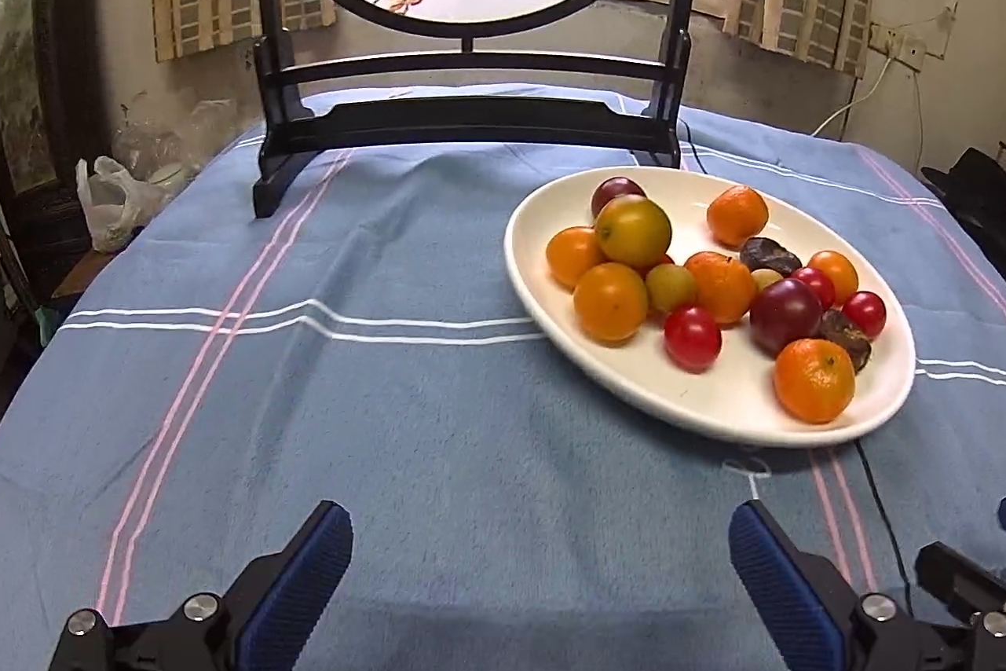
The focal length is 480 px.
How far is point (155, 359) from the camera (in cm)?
22.0
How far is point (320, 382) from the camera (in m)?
0.221
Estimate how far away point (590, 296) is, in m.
0.228
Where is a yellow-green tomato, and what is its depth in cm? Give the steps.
Pixel: (633, 229)
Endpoints: (599, 218), (670, 245)
Span in pixels = sqrt((670 - 599)^2 + (245 - 218)^2) = 76 px
Real span: about 3.9 cm
Depth = focal length * real span / span in pixels = 480 * 3.9 / 76 = 24.6 cm
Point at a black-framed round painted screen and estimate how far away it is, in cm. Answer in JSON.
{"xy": [468, 118], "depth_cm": 36.9}
